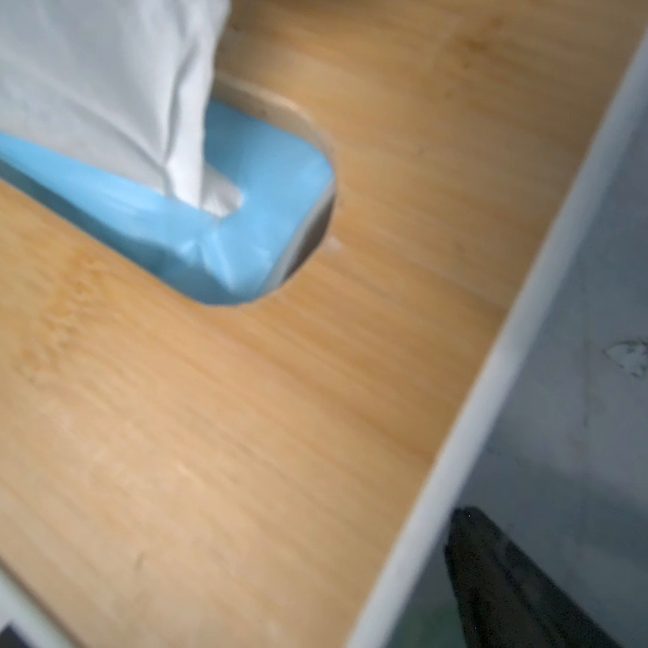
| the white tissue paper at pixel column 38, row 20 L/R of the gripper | left |
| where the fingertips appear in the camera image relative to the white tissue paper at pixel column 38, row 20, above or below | below |
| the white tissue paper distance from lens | 2.3 inches |
